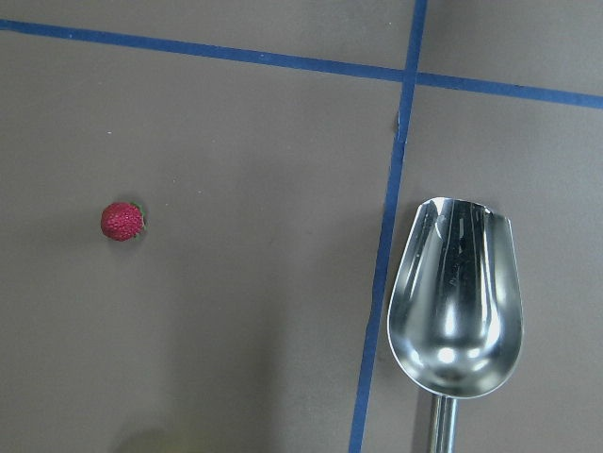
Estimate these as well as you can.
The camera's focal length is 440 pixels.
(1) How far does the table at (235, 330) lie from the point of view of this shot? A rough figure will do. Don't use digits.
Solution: Thirty-six centimetres
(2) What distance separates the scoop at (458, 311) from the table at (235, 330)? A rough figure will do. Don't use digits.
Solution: Eighteen centimetres
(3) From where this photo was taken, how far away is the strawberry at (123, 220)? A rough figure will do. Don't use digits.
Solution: Thirty-four centimetres
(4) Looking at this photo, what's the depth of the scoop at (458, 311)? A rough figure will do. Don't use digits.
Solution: Thirty-three centimetres
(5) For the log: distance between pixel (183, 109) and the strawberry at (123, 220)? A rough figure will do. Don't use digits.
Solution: Ten centimetres
